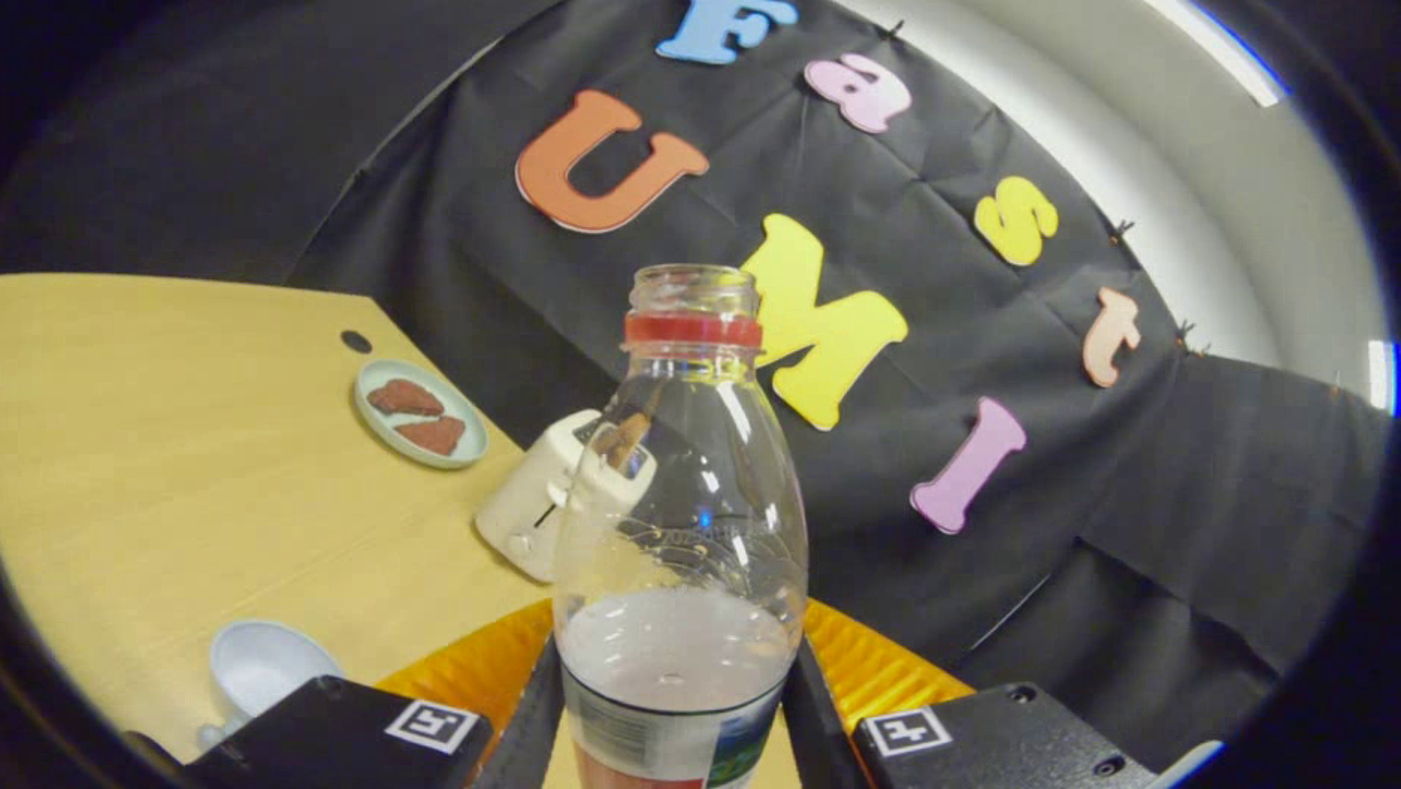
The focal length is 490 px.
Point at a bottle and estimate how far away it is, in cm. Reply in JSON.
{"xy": [680, 564], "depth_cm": 9.1}
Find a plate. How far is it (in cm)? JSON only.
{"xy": [381, 369], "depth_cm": 57.4}
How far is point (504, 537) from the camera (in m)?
0.49
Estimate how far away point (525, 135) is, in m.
0.76
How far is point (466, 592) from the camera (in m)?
0.41
